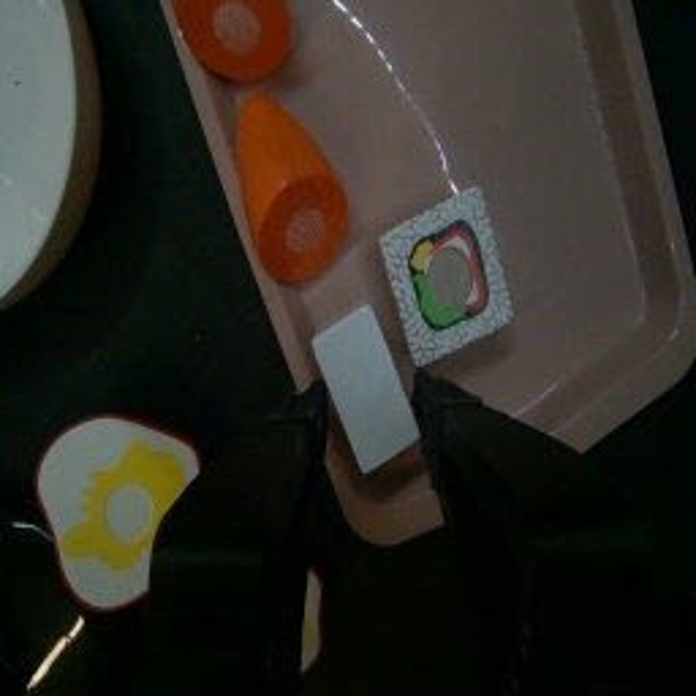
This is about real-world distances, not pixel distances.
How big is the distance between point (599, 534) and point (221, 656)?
63mm

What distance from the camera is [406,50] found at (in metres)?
0.180

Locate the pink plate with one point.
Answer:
(558, 221)

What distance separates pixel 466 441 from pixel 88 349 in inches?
6.40

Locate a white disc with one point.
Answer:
(31, 167)

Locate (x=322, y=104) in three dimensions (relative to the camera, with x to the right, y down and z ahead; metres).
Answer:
(-0.012, -0.076, 0.178)

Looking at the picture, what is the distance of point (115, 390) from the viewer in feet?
0.600

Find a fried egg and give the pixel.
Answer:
(112, 520)

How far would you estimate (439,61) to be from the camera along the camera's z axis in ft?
0.593

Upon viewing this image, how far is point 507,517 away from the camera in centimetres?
8.0

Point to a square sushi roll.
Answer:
[444, 275]

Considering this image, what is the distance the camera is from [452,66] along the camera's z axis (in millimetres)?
181

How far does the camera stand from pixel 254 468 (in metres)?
0.089

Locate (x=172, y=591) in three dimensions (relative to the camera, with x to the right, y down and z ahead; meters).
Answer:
(-0.029, 0.030, 0.070)

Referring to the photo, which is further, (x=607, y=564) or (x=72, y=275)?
(x=72, y=275)

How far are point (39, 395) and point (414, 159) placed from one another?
0.179 metres

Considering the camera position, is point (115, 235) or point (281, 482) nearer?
point (281, 482)

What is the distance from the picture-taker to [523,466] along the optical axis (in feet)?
0.279

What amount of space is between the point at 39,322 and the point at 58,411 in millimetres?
30

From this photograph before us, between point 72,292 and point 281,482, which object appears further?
point 72,292

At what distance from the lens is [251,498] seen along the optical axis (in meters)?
0.080
